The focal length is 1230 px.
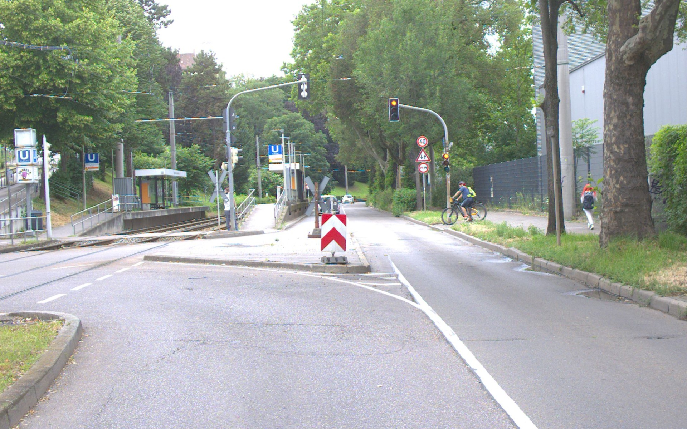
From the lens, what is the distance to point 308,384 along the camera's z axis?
9.77 m

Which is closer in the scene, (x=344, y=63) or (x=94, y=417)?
(x=94, y=417)

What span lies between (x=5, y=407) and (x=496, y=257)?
22629 mm

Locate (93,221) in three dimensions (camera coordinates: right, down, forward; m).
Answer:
(-12.13, 0.56, 60.05)

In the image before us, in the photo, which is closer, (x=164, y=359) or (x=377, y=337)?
(x=164, y=359)

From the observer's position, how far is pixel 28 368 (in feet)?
32.4

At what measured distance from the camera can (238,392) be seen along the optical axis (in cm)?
929

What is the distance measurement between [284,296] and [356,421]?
10322 mm

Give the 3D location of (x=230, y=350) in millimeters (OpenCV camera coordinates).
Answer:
(-1084, 1365, 11978)

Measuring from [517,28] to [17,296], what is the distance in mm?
59070

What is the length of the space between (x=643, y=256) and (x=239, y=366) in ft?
35.0

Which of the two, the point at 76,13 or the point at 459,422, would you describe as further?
the point at 76,13

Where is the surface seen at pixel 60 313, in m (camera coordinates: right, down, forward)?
(-3.59, 1.31, 15.68)

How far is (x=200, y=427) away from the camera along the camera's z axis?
799 centimetres

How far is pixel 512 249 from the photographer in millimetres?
31263

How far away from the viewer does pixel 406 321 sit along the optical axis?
14.7m

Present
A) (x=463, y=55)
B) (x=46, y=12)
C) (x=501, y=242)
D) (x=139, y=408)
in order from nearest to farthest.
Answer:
(x=139, y=408), (x=501, y=242), (x=46, y=12), (x=463, y=55)

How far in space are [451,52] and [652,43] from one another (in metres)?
49.5

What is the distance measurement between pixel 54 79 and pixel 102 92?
239 centimetres

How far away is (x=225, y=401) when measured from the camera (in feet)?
29.3

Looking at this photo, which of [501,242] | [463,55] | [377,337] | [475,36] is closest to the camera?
[377,337]

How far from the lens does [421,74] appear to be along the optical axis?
67.8 metres

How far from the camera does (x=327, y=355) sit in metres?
11.5
